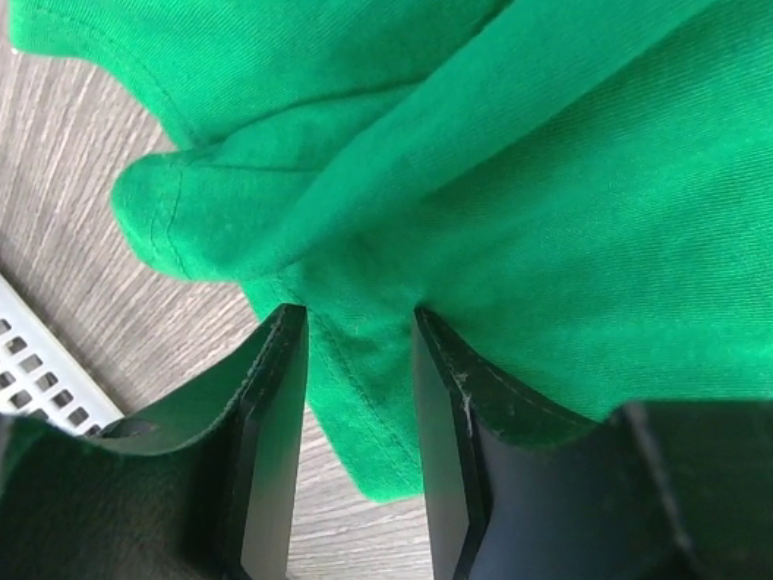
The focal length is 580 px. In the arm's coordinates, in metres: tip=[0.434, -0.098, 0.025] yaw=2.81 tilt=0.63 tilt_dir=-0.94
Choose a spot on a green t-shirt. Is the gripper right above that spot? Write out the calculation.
Green t-shirt: pixel (540, 119)
Going straight down, the gripper lands at: (376, 303)
Gap right in the image ≈ 0.036 m
Gap up in the image ≈ 0.058 m
Image right, in the arm's axes = (cos(yaw), sin(yaw)) = (cos(2.81), sin(2.81)) = (-0.946, 0.326)
Image up, in the arm's axes = (-sin(yaw), cos(yaw)) = (-0.326, -0.946)
Move = gap right × image right + gap up × image up = 0.036 × (-0.946, 0.326) + 0.058 × (-0.326, -0.946) = (-0.053, -0.043) m
New position = tip + move = (0.434, -0.098) + (-0.053, -0.043) = (0.381, -0.141) m
Length of the move = √((-0.053)² + (-0.043)²) = 0.068 m
Lined up (within 0.02 m)? 0.068 ≥ 0.02, so no
